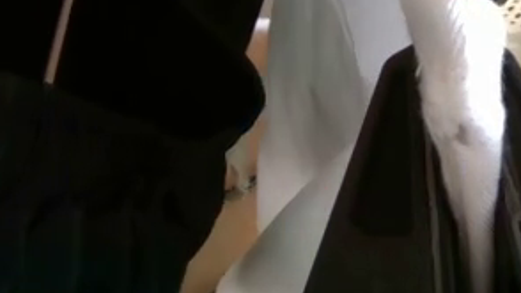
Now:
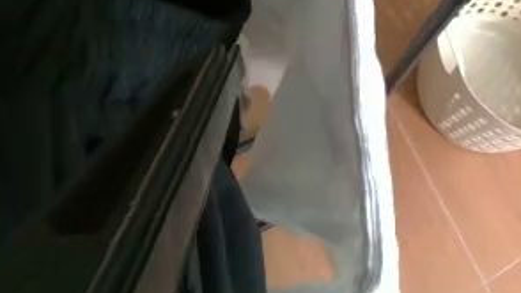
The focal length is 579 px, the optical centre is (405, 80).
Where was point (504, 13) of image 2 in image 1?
out of view
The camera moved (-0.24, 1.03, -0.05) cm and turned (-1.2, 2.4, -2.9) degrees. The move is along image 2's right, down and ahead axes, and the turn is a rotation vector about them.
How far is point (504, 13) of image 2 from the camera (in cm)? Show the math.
In image 1: out of view, so can't triangulate
Depth by eye ≈ 135.1 cm
